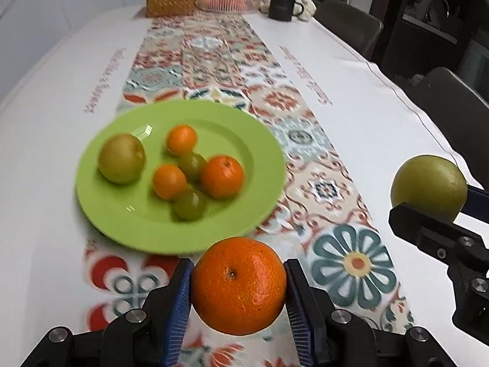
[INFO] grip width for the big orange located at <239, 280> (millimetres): 37
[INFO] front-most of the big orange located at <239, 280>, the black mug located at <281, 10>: big orange
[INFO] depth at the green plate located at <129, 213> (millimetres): 233
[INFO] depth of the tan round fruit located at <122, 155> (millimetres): 232
